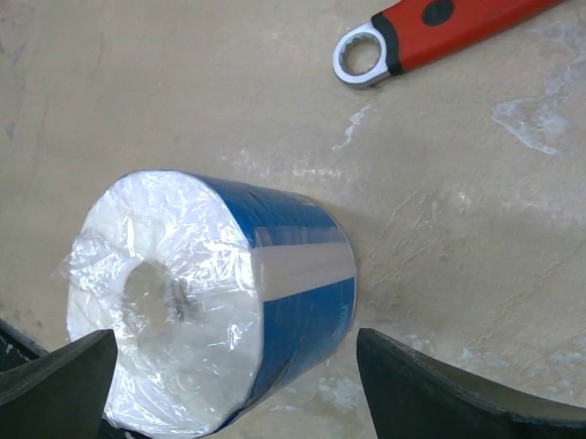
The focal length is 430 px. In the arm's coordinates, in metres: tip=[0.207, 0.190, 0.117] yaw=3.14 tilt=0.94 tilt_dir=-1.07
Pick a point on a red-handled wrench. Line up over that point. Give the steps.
Red-handled wrench: at (452, 14)
Going straight down, the gripper lands at: (240, 329)
Offset right in the image ≈ 0.063 m
Offset up in the image ≈ 0.136 m
Image right, in the arm's axes = (cos(yaw), sin(yaw)) = (cos(3.14), sin(3.14)) = (-1.000, 0.002)
Image up, in the arm's axes = (-sin(yaw), cos(yaw)) = (-0.002, -1.000)
Move = offset right × image right + offset up × image up = 0.063 × (-1.000, 0.002) + 0.136 × (-0.002, -1.000) = (-0.063, -0.136) m
New position = tip + move = (0.207, 0.190) + (-0.063, -0.136) = (0.144, 0.054) m
Length of the move = √((-0.063)² + (-0.136)²) = 0.150 m
Lined up before the move (within 0.02 m)? 0.150 ≥ 0.02, so no
